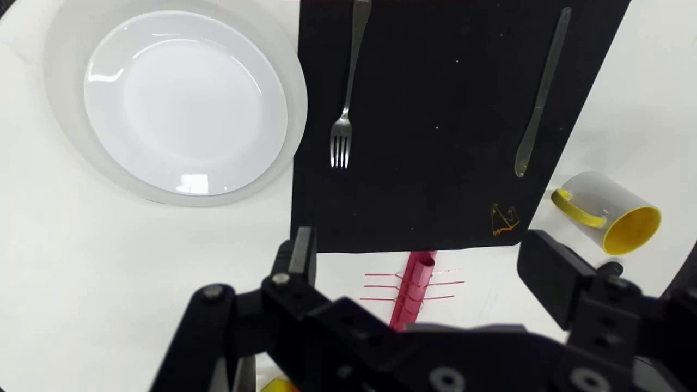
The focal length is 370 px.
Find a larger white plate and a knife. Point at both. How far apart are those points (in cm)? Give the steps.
Larger white plate: pixel (297, 109), depth ≈ 39.7 cm
Knife: pixel (536, 109), depth ≈ 47.2 cm
Gap in the image plane ≈ 29.5 cm
Depth gap = 47.2 - 39.7 = 7.5 cm
Straight-line distance = sqrt(gap in the image plane^2 + depth gap^2) = sqrt(29.5^2 + 7.5^2) = 30.4 cm
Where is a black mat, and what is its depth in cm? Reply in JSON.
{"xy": [429, 180], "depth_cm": 50.0}
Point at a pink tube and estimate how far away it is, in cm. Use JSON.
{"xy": [415, 288], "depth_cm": 58.1}
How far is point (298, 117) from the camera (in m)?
0.402
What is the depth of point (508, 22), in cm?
40.9
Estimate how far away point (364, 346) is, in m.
0.081
